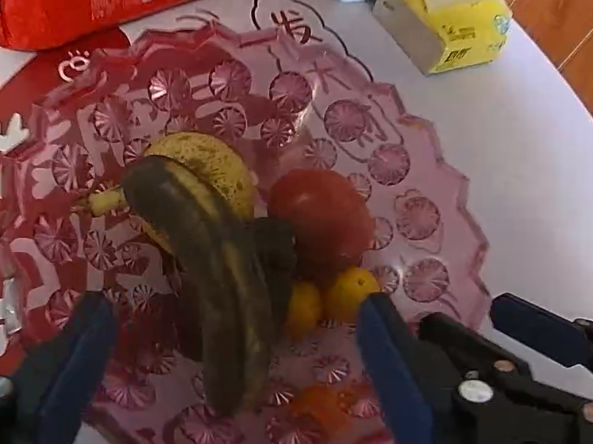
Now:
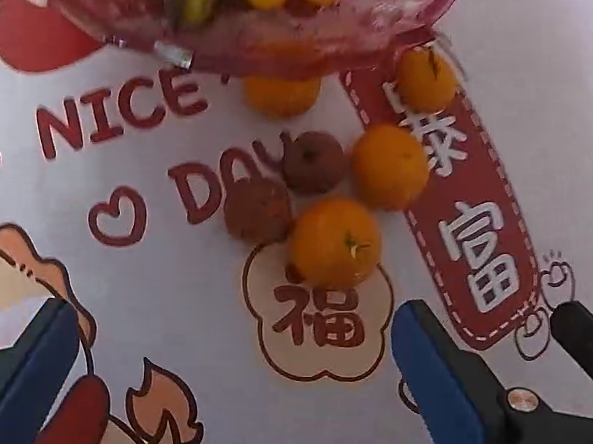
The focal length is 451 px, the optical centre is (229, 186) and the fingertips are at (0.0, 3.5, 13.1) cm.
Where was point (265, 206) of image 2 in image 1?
out of view
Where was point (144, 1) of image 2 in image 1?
[172, 344]
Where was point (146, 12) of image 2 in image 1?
[176, 357]
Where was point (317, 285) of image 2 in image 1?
out of view
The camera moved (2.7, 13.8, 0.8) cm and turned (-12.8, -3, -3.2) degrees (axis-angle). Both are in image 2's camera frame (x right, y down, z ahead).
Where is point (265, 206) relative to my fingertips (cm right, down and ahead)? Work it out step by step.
Same point in image 1: out of view, so can't triangulate
Depth ≈ 21.3 cm
Right of the camera = (x − centre x) × depth ÷ focal length = (265 − 229) × 21.3 ÷ 451 = 1.7 cm
Down from the camera = (y − centre y) × depth ÷ focal length = (206 − 186) × 21.3 ÷ 451 = 0.9 cm
Offset = (right, down, depth) − fingertips = (1.7, 0.9, 21.3) − (0.0, 3.5, 13.1) = (1.7, -2.6, 8.2) cm
Between the fingers? no
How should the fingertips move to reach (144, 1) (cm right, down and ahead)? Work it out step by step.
Same point in image 1: (172, 344)
Lens distortion: too large to triangulate
Depth ≈ 24.2 cm
Right of the camera ≈ -4.9 cm
Down from the camera ≈ -10.7 cm
Offset = (right, down, depth) − fingertips = (-4.9, -10.7, 24.2) − (0.0, 3.5, 13.1) = (-4.9, -14.2, 11.1) cm
Between the fingers? no
